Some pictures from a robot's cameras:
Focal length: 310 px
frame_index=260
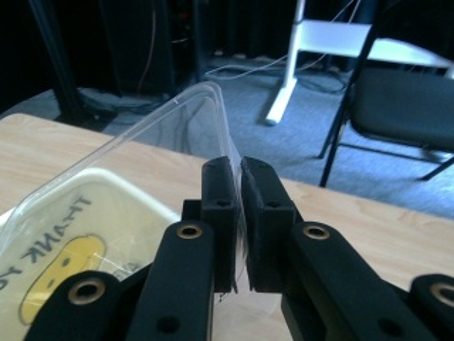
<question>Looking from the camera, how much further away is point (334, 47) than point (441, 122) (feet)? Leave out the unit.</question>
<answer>2.4</answer>
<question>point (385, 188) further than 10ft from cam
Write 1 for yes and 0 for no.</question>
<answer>0</answer>
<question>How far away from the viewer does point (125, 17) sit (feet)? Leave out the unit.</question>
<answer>4.5</answer>
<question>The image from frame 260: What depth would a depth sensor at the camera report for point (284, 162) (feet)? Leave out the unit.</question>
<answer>4.4</answer>
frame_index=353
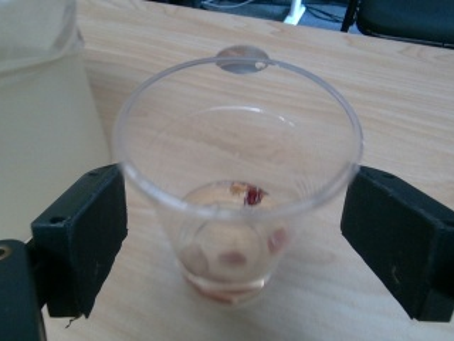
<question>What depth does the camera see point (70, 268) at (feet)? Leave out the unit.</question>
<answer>0.2</answer>
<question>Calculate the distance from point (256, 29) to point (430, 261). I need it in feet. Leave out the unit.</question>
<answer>1.0</answer>
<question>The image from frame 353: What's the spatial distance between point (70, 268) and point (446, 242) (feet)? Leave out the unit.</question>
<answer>0.3</answer>
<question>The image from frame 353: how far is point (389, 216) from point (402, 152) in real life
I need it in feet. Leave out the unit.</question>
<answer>0.5</answer>
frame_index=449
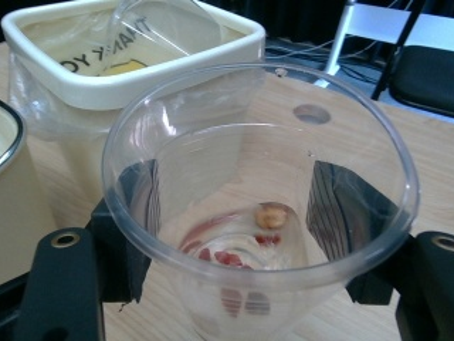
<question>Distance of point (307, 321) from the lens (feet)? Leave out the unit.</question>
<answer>0.7</answer>
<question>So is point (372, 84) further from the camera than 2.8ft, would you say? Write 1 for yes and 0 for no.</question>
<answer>1</answer>
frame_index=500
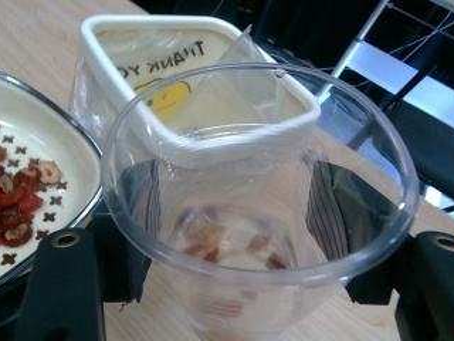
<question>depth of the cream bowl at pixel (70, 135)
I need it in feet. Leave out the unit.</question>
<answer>0.6</answer>
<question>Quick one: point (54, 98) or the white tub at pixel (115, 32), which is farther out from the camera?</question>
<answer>point (54, 98)</answer>
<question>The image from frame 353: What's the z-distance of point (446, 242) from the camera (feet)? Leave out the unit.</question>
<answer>0.2</answer>
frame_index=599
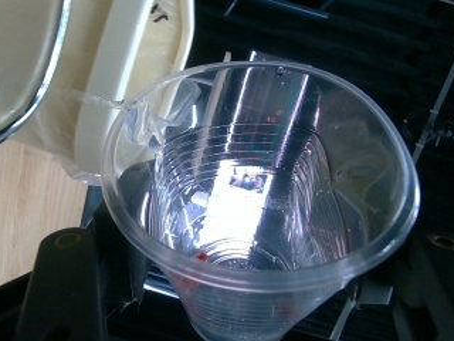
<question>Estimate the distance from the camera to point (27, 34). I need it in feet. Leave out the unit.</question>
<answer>0.4</answer>
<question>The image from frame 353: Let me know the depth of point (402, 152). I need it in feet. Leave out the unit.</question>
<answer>0.7</answer>
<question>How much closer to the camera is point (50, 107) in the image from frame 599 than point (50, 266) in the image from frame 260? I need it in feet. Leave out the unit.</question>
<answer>0.4</answer>
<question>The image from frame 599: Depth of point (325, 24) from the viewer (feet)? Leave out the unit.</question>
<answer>6.1</answer>
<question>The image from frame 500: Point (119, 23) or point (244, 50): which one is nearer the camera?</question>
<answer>point (119, 23)</answer>
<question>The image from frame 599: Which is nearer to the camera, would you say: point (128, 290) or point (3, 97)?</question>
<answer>point (128, 290)</answer>
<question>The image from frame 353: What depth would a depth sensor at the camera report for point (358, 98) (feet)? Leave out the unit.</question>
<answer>0.8</answer>
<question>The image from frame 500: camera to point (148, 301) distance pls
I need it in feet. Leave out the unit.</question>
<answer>0.8</answer>
